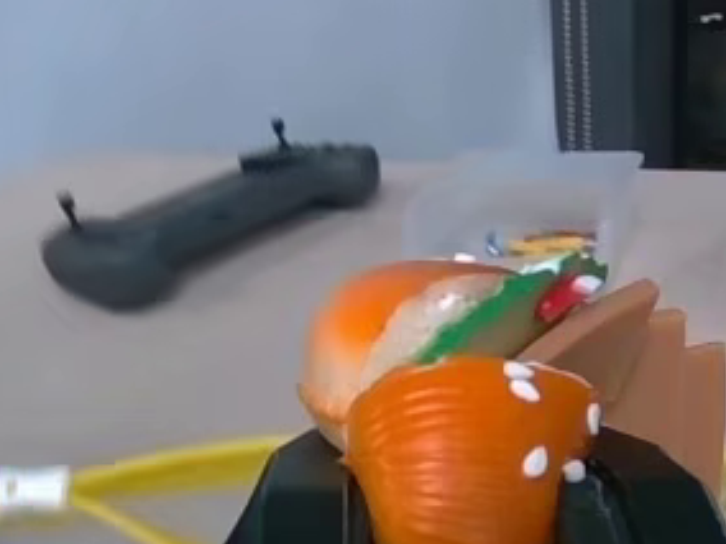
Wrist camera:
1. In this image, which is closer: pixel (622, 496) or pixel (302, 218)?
pixel (622, 496)
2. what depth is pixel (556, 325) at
9.7 centimetres
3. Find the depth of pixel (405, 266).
10.0 centimetres
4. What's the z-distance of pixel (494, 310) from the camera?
9.2 centimetres
